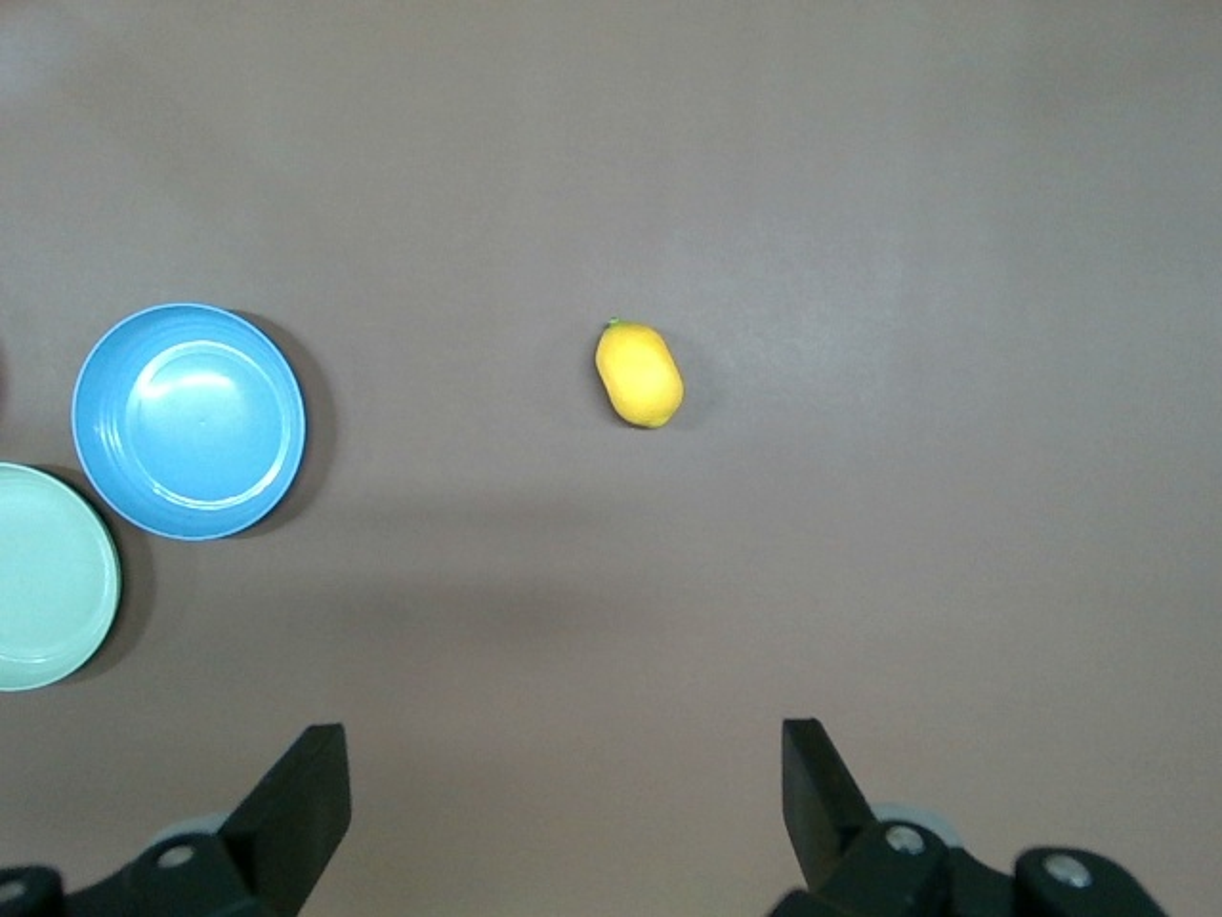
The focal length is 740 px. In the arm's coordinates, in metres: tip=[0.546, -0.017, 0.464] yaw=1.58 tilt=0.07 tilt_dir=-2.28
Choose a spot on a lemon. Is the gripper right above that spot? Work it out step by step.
Lemon: pixel (634, 362)
Where the gripper would land: (626, 492)
Offset right in the picture ≈ 0.009 m
Offset up in the picture ≈ 0.107 m
Picture right, in the arm's axes = (cos(yaw), sin(yaw)) = (cos(1.58), sin(1.58)) = (-0.009, 1.000)
Picture up, in the arm's axes = (-sin(yaw), cos(yaw)) = (-1.000, -0.009)
Move = offset right × picture right + offset up × picture up = 0.009 × (-0.009, 1.000) + 0.107 × (-1.000, -0.009) = (-0.107, 0.008) m
New position = tip + move = (0.546, -0.017) + (-0.107, 0.008) = (0.439, -0.009) m
Distance to move = √((-0.107)² + 0.008²) = 0.107 m
Lined up (within 0.02 m)? 0.107 ≥ 0.02, so no
